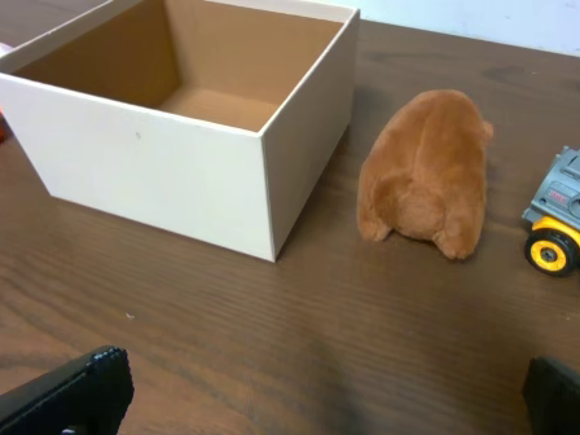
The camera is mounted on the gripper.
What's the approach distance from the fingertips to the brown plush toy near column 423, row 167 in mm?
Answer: Ignoring sideways offset, the brown plush toy near column 423, row 167 is ahead of the fingertips along the tool axis by 172 mm.
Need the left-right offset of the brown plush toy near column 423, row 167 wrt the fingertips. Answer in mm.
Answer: The TCP must translate sideways to align with the brown plush toy near column 423, row 167, by 59 mm right.
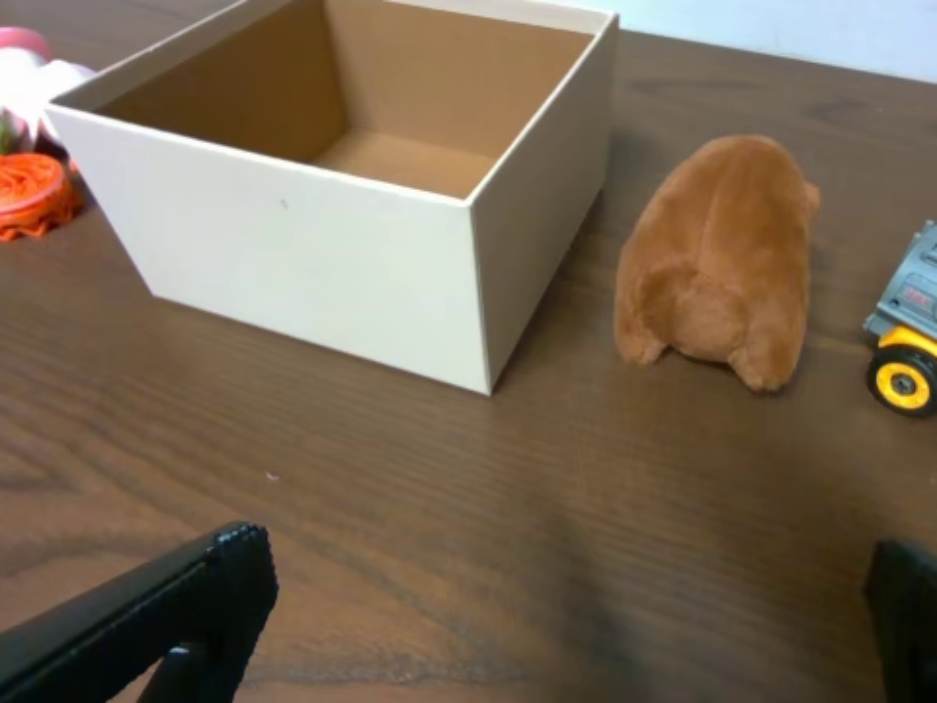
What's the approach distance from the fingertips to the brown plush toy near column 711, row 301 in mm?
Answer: Ignoring sideways offset, the brown plush toy near column 711, row 301 is ahead of the fingertips along the tool axis by 170 mm.
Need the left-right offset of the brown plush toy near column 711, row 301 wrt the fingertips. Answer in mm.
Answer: The TCP must translate sideways to align with the brown plush toy near column 711, row 301, by 59 mm right.
